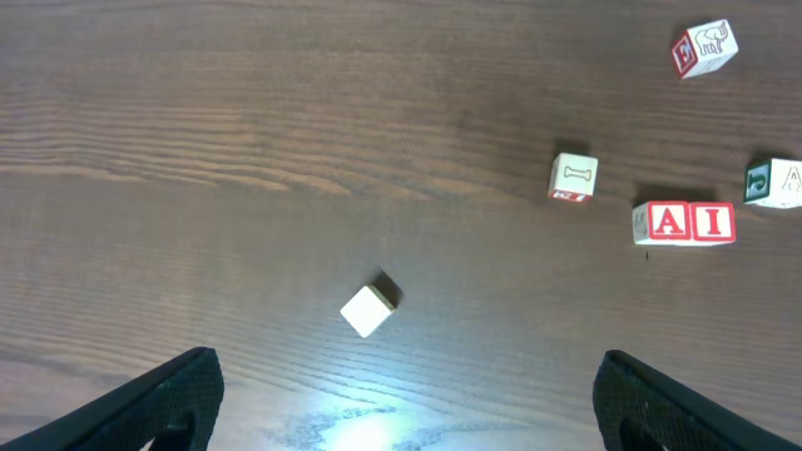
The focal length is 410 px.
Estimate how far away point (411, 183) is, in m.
0.368
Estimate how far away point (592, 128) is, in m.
0.351
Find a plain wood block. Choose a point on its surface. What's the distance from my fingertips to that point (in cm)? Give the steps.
Where the fingertips would meet: pixel (400, 369), depth ≈ 9.5 cm
Plain wood block: pixel (369, 308), depth ≈ 32.8 cm
Forward = object depth − fingertip depth = 32.8 − 9.5 = 23.3 cm
Right of the fingertips ≈ -2.7 cm
Down from the fingertips ≈ 3.3 cm
Distance = √(forward² + right² + down²) = √(23.3² + (-2.7)² + 3.3²) = 23.7 cm
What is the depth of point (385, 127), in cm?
37.9
